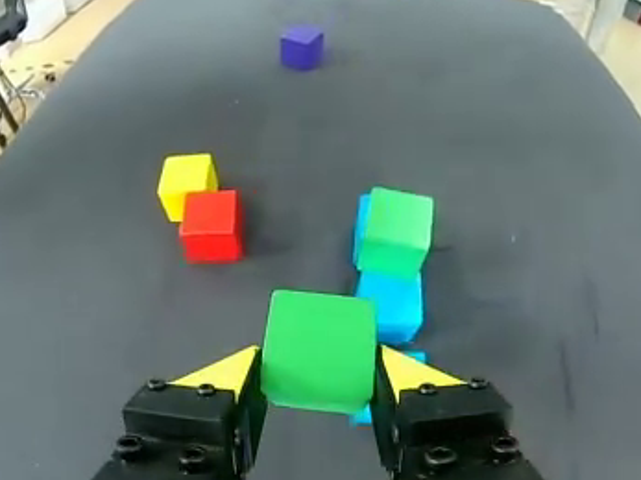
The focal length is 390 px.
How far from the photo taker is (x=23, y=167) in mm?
270

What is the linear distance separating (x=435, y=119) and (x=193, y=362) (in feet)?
0.834

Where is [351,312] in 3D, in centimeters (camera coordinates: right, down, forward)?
(0.8, 1.9, 10.1)

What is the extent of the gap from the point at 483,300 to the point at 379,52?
26.8 centimetres

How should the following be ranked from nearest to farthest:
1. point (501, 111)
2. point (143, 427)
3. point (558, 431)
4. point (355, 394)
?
point (143, 427)
point (355, 394)
point (558, 431)
point (501, 111)

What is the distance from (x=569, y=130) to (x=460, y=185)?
15.5 centimetres

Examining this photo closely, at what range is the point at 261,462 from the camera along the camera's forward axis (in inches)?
6.50

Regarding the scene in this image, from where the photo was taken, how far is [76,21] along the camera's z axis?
2060 mm

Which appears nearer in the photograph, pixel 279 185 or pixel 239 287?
pixel 239 287

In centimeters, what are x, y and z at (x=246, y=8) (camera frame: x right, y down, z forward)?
(-9.4, -28.5, 41.7)

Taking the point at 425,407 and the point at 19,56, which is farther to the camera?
the point at 19,56

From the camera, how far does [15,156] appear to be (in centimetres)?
27.9

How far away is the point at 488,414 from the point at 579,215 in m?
0.245

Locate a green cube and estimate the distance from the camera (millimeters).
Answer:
(318, 344), 95 millimeters

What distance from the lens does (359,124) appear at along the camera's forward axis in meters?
0.294

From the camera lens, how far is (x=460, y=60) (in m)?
0.356

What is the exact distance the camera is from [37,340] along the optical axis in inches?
7.50

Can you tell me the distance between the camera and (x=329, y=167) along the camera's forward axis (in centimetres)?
26.9
